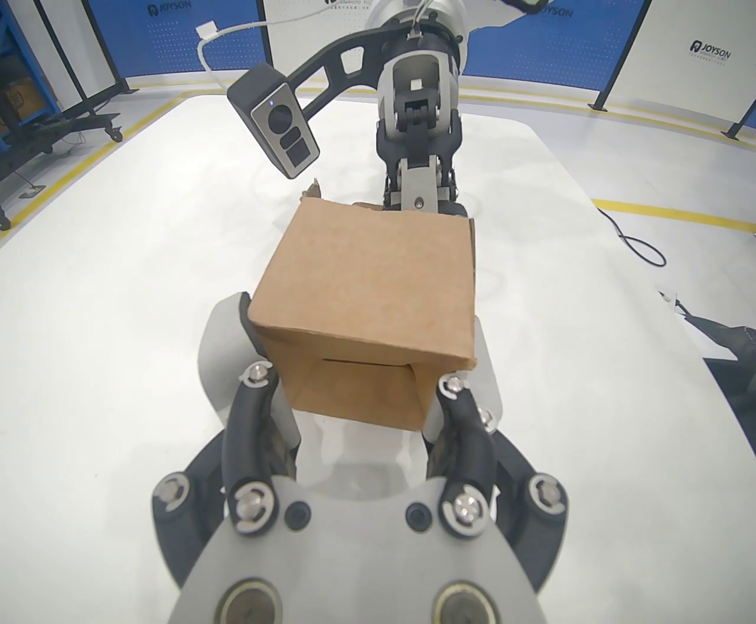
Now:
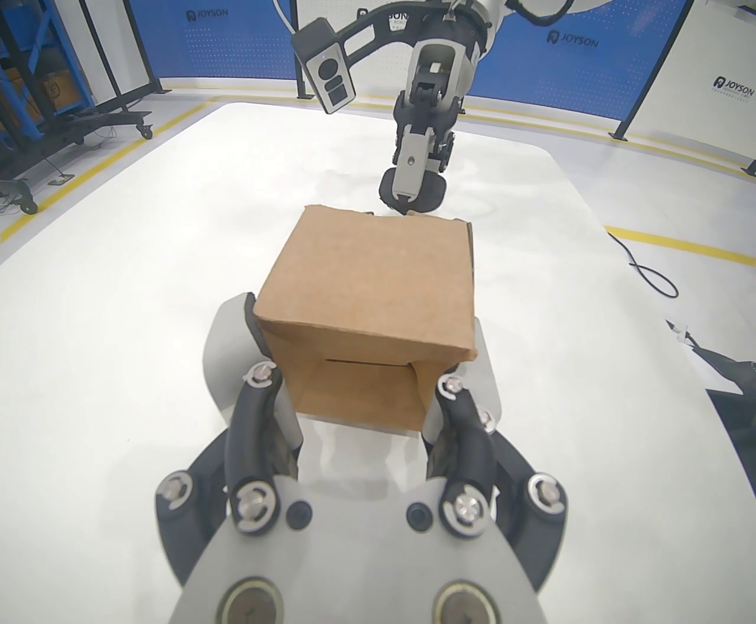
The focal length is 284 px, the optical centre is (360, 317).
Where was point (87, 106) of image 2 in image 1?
[53, 113]
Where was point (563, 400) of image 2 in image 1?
[561, 389]
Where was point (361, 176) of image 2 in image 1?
[336, 164]
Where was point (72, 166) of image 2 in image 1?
[43, 177]
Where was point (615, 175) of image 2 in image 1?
[597, 147]
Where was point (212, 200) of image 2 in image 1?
[177, 201]
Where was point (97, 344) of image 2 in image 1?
[59, 370]
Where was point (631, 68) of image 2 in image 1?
[607, 36]
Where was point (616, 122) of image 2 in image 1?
[595, 92]
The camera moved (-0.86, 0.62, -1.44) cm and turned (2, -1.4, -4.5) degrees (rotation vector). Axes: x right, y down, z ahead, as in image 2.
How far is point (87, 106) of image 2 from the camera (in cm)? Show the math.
In image 1: (53, 113)
Lens distortion: too large to triangulate
Estimated depth ≈ 197.0 cm
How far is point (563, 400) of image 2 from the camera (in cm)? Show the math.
In image 1: (561, 389)
Lens distortion: small
Corrected for the turn = (561, 389) rotated by (-2, 1.4, 4.5) degrees = (567, 417)
Parallax in y = 417 − 400 = 17 px
Pixels from centre = 417 − 317 = 100 px
Depth = (focal length × move down − pixels from centre × move ahead) ÷ parallax = (284 × 0.62 − 100 × (-1.44)) ÷ 17 = (176.08 − (-144)) ÷ 17 = 320.08 ÷ 17 = 18.8 cm
